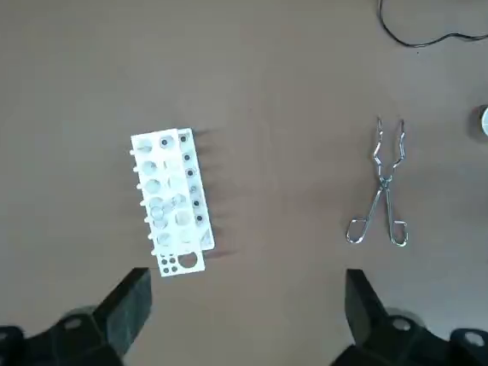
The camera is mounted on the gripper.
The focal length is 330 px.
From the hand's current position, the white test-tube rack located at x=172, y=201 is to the left.
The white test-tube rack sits fifty centimetres from the camera.
